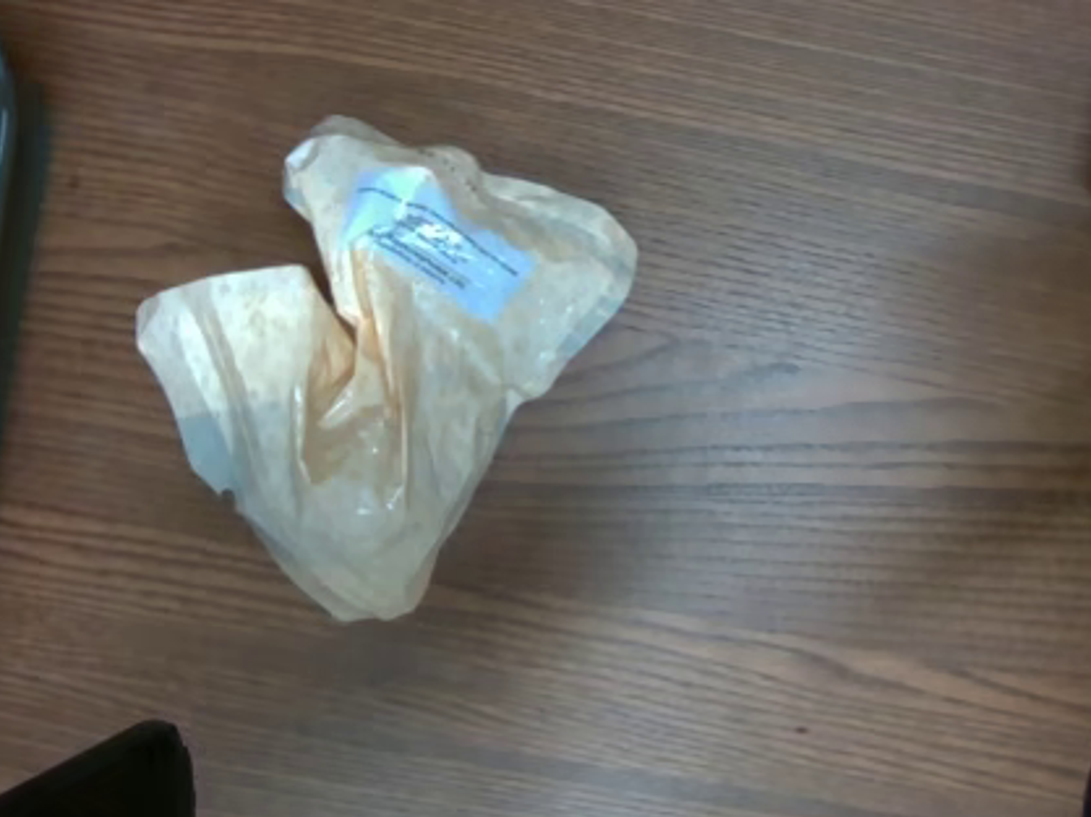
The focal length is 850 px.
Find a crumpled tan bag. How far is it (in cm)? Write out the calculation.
Location: (377, 353)
Edge pixels: (240, 511), (477, 164)
Apparent size = √((477 − 240)² + (511 − 164)²) = 420 px
Physical size ≈ 16.0 cm
Depth = focal length × physical size ÷ apparent size = 850 × 16.0 ÷ 420 = 32.4 cm
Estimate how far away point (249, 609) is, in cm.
36.9
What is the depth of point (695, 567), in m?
0.378
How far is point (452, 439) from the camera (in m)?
0.336
